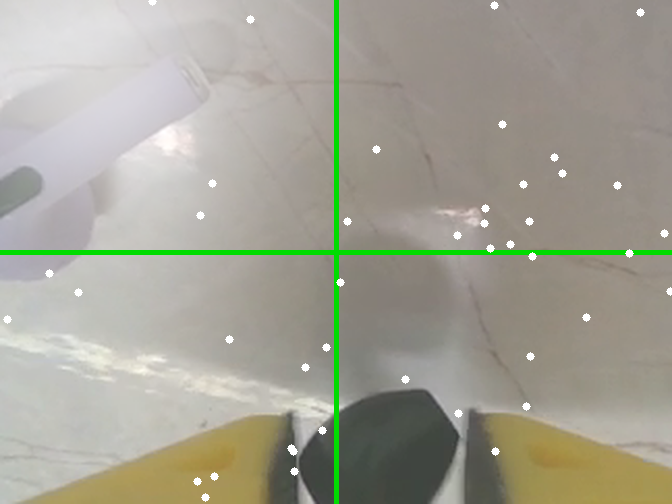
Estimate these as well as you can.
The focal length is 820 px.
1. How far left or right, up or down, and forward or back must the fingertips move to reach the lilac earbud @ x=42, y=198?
left by 1.2 in; up by 1.4 in; back by 0.1 in
